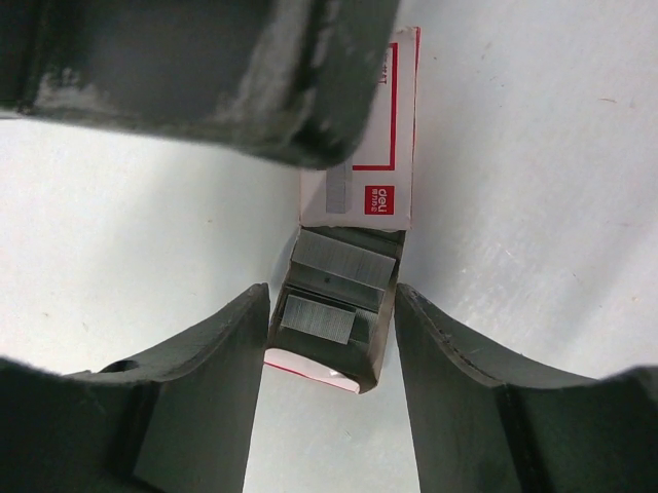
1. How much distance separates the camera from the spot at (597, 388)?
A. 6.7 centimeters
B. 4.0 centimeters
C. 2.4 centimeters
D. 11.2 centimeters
B. 4.0 centimeters
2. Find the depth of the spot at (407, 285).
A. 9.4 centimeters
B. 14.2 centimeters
B. 14.2 centimeters
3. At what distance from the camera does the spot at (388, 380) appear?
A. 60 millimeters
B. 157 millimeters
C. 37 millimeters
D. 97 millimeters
B. 157 millimeters
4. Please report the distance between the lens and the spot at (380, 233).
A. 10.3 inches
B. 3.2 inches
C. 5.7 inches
C. 5.7 inches
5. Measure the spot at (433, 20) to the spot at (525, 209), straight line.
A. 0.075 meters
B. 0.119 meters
A. 0.075 meters
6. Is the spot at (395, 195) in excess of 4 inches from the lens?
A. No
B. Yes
B. Yes
